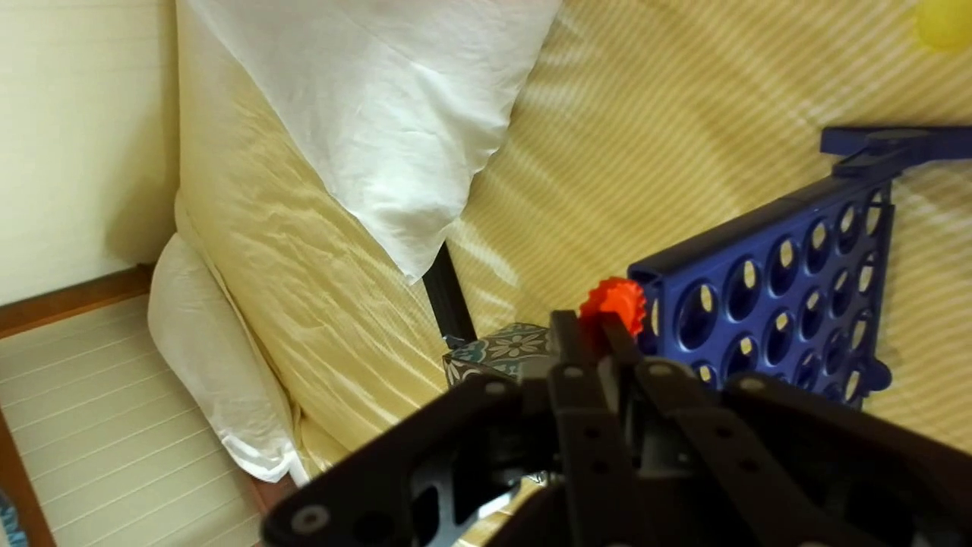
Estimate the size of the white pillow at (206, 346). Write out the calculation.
True size ≈ 63.9 cm
Edges: (156, 266), (285, 473)
Apparent size = √((285 - 156)² + (473 - 266)²) = 244 px
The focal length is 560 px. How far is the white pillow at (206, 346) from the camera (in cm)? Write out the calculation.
Depth = focal length × true size / apparent size = 560 × 63.9 / 244 = 146.7 cm
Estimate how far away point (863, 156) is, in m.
0.288
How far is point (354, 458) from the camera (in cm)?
9.8
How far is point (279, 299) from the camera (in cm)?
121.2
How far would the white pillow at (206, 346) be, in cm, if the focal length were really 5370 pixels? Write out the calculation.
Depth = focal length × true size / apparent size = 5370 × 63.9 / 244 = 1406.3 cm
